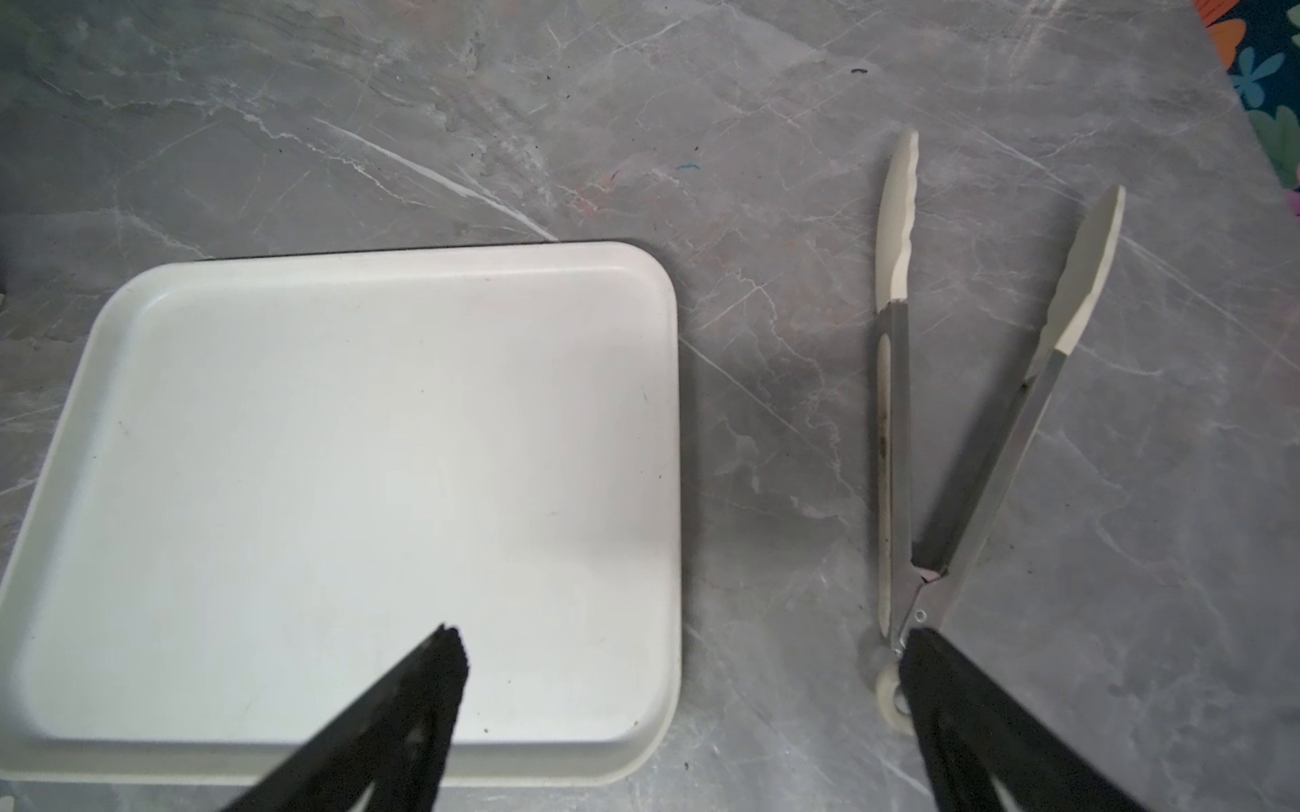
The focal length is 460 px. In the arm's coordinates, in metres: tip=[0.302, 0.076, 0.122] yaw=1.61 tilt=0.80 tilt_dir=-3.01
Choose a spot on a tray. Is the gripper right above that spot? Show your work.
Tray: at (352, 282)
Going straight down, the gripper lands at: (697, 602)
Gap right in the picture: about -0.185 m
Gap up in the picture: about 0.152 m
Picture right, in the arm's axes = (cos(yaw), sin(yaw)) = (cos(1.61), sin(1.61)) = (-0.039, 0.999)
Picture up, in the arm's axes = (-sin(yaw), cos(yaw)) = (-0.999, -0.039)
Move = gap right * picture right + gap up * picture up = -0.185 * (-0.039, 0.999) + 0.152 * (-0.999, -0.039) = (-0.145, -0.191) m
Goal = tip + move = (0.302, 0.076) + (-0.145, -0.191) = (0.157, -0.115) m
Distance to move = sqrt((-0.145)^2 + (-0.191)^2) = 0.240 m
Lined up (within 0.02 m)? 0.240 >= 0.02, so no
